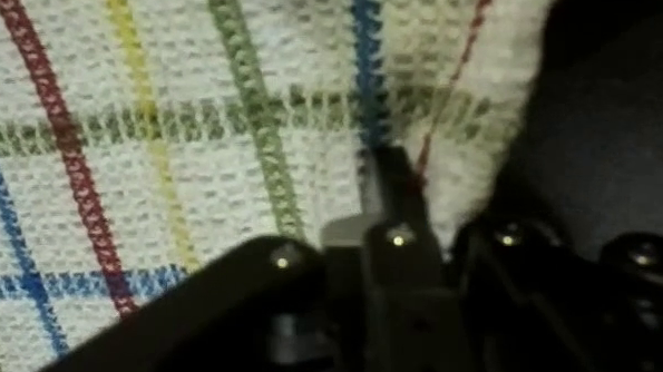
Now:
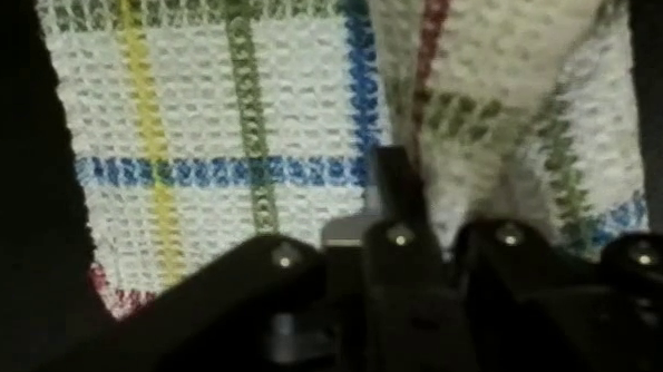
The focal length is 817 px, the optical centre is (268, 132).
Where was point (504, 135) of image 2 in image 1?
moved
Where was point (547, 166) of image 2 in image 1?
out of view
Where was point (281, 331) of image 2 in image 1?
on the gripper
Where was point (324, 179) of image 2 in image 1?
out of view
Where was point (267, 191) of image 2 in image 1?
out of view
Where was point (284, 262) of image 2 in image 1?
on the gripper
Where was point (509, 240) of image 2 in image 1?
on the gripper
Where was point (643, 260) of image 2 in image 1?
on the gripper
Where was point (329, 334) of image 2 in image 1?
on the gripper
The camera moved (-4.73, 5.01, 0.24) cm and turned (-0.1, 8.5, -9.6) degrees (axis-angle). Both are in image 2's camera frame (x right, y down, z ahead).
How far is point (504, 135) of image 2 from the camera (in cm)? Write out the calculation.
Same point in image 1: it moved, so can't triangulate
Depth by eye ≈ 16.5 cm
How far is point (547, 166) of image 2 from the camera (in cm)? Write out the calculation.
Same point in image 1: out of view, so can't triangulate
Depth by eye ≈ 18.1 cm
